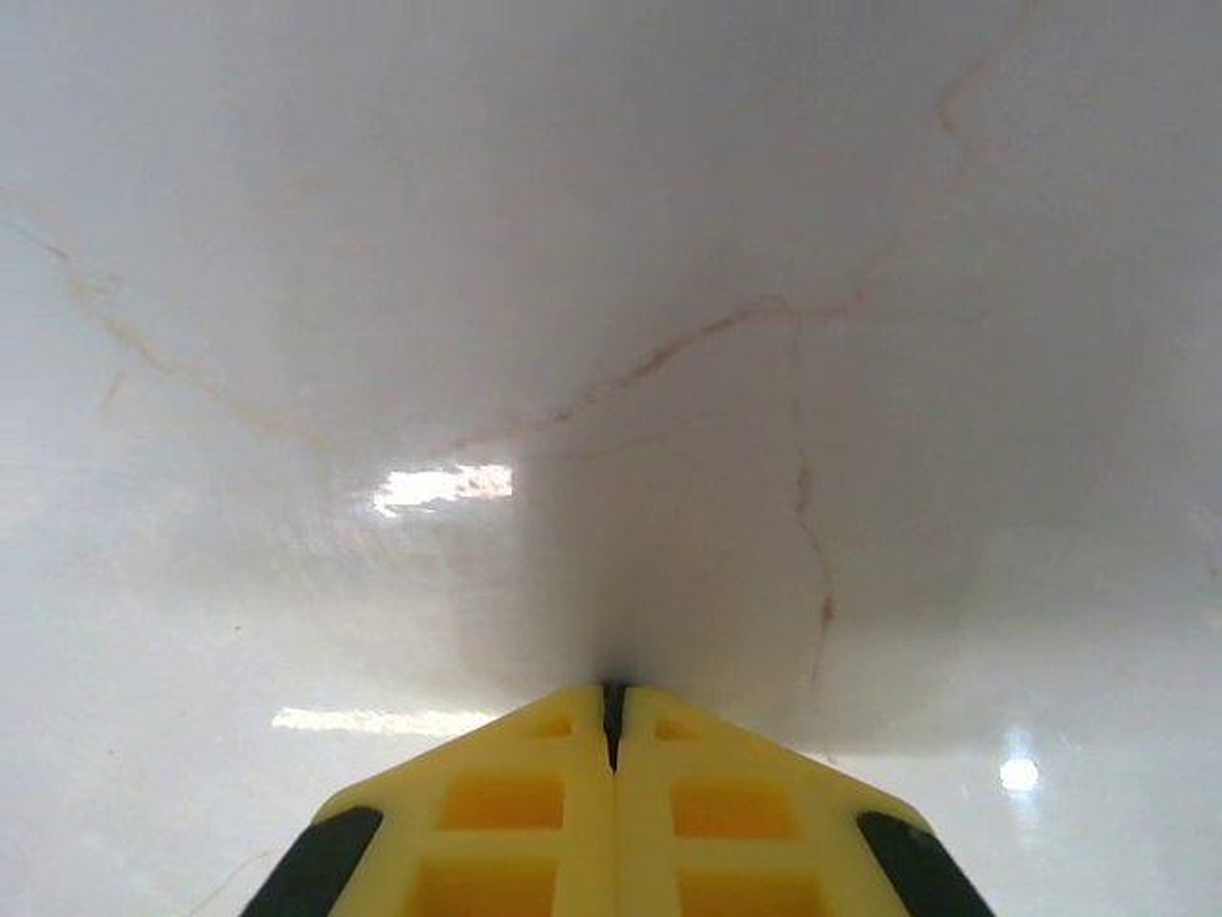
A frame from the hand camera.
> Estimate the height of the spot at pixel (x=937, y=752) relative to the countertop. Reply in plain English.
Its height is 0 inches.
